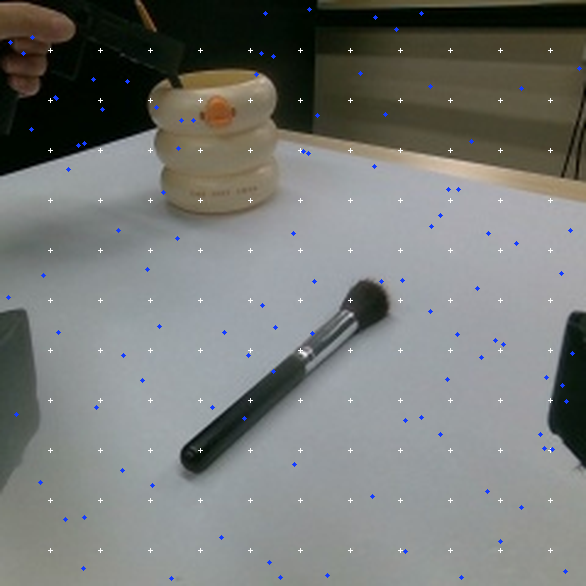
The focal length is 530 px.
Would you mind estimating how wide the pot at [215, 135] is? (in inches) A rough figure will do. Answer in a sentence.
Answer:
I'd say 4 inches.
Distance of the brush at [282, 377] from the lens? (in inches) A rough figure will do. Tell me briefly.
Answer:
Somewhere near 10 inches.
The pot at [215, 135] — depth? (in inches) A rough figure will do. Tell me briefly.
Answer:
16 inches, roughly.
